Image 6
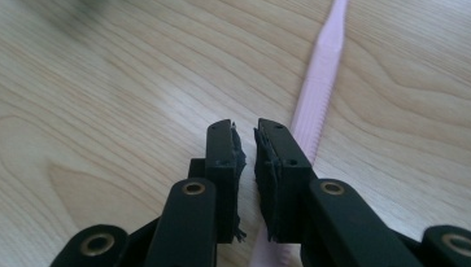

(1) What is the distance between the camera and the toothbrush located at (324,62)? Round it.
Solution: Maybe 5 inches.
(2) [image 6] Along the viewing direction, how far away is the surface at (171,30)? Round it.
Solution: I'd estimate 6 inches.
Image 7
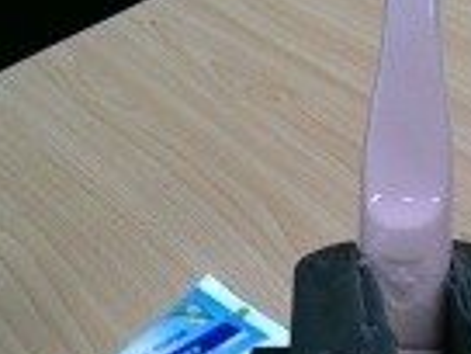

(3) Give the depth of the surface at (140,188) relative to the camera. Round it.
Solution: Roughly 17 inches from the viewpoint.
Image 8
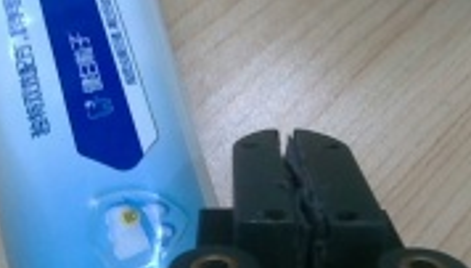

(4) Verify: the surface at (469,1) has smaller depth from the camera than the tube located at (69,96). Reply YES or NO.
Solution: NO
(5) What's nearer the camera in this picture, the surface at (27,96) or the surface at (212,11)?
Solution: The surface at (27,96) is in front.
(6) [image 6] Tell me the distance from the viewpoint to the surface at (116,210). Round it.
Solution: About 4 inches.
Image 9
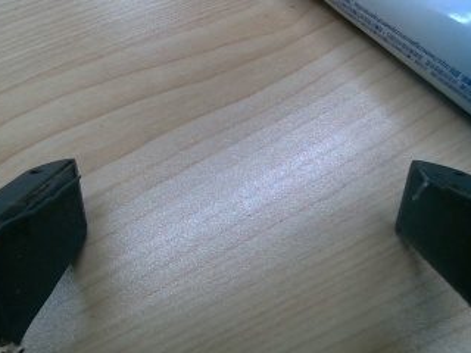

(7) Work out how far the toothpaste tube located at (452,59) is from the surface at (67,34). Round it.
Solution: About 5 inches, straight-line.
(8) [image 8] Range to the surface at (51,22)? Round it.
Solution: Somewhere near 5 inches.
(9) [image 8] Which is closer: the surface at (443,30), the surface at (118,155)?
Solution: That's the surface at (118,155).
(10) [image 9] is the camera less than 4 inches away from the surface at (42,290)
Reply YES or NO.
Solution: YES
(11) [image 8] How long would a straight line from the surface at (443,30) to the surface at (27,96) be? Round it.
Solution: Estimated: 4 inches.
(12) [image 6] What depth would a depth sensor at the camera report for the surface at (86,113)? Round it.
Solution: Roughly 5 inches.
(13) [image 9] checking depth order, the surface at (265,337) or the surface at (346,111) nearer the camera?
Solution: Going with the surface at (265,337).
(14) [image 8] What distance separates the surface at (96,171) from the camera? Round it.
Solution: Around 4 inches.
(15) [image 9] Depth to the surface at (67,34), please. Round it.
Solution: I'd say 5 inches.
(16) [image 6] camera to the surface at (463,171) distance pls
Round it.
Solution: 4 inches from the camera.
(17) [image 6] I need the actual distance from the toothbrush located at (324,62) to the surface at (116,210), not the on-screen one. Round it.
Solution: 4 inches
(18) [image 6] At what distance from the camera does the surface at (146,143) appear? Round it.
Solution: I'd estimate 5 inches.
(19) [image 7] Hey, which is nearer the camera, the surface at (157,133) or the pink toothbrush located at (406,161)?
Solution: The pink toothbrush located at (406,161) is in front.
